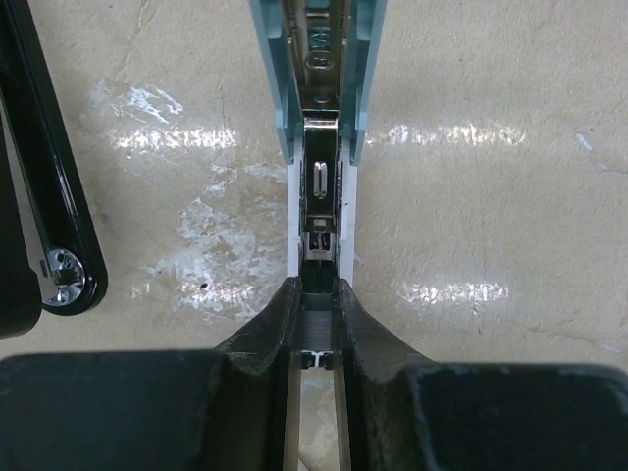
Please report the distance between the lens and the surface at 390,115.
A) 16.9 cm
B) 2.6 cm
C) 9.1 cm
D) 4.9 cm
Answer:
A
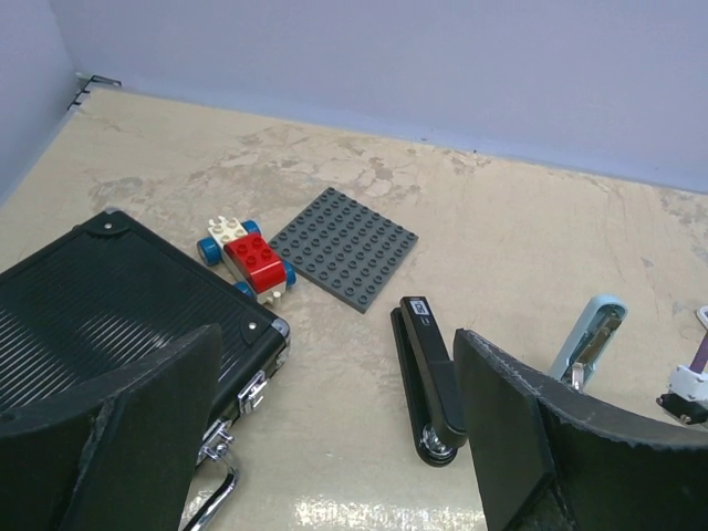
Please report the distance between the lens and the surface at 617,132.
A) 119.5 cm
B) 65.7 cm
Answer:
B
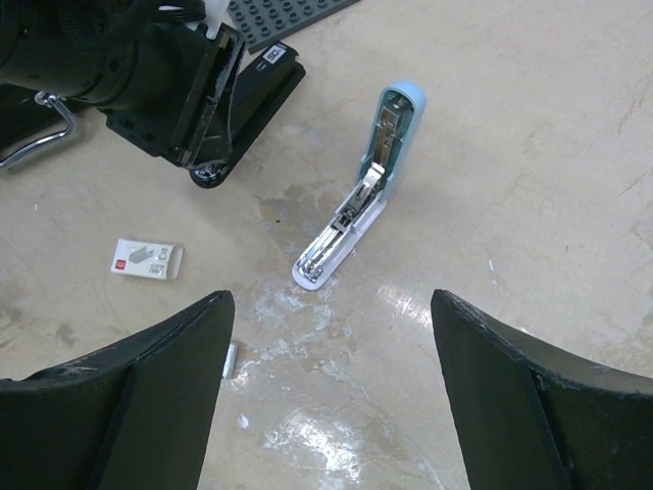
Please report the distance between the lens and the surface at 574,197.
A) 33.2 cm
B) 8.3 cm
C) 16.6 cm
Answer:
A
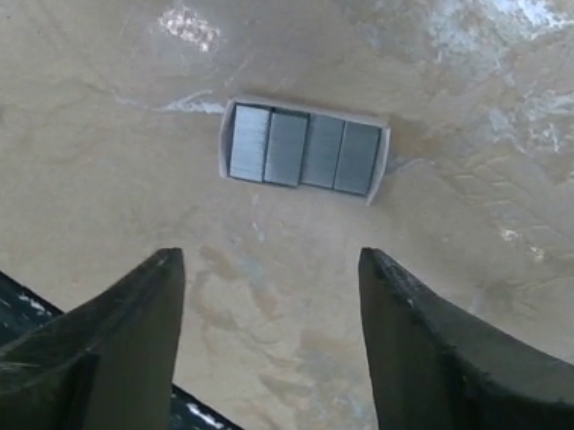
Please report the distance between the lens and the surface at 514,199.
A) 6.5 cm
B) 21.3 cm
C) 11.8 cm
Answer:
B
